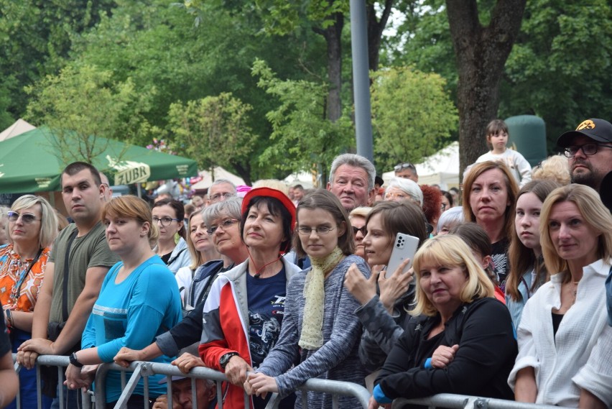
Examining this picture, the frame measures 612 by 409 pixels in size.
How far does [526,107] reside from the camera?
3189cm

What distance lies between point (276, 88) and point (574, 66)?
15.6m

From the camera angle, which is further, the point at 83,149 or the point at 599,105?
the point at 599,105

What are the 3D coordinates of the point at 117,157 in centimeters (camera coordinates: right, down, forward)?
(-468, -118, 2036)

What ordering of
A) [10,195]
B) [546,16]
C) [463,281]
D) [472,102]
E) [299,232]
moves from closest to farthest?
[463,281] < [299,232] < [472,102] < [10,195] < [546,16]

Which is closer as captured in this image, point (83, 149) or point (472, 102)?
point (472, 102)

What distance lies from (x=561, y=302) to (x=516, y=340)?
0.26 meters

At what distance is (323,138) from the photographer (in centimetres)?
1560

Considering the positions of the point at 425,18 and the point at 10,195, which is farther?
the point at 425,18

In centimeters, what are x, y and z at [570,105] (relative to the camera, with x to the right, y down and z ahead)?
(1005, -376, 3114)

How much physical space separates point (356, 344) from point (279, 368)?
0.44 meters

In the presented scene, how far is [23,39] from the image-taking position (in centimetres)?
3981

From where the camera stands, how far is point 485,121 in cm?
1116

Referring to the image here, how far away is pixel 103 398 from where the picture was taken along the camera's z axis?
5.36 metres

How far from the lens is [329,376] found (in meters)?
4.34

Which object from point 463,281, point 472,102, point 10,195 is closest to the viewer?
point 463,281

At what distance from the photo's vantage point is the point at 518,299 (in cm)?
418

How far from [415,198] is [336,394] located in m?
3.10

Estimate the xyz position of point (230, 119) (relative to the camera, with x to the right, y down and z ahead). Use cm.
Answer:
(-278, -310, 3003)

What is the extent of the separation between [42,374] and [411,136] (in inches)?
722

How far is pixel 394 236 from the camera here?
4.44 meters

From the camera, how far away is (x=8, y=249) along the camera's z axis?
7.01 meters

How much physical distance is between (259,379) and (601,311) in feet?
5.59
